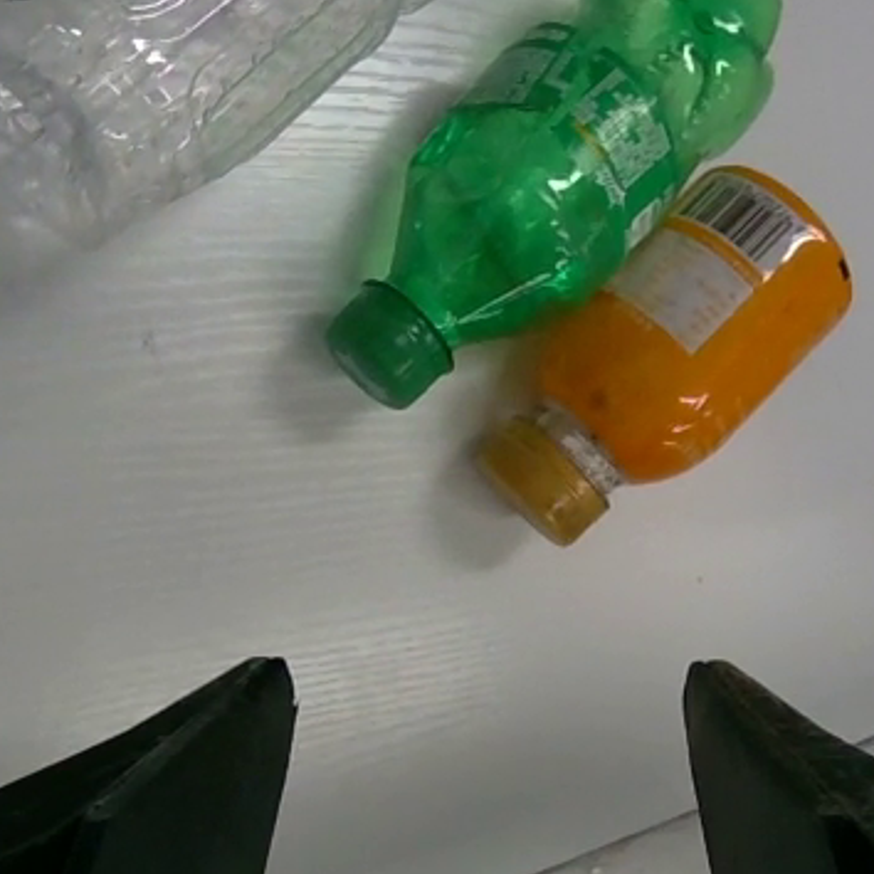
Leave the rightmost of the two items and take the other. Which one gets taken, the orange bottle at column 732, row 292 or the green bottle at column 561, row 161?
the green bottle
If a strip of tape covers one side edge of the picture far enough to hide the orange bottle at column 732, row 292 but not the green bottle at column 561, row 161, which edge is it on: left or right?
right
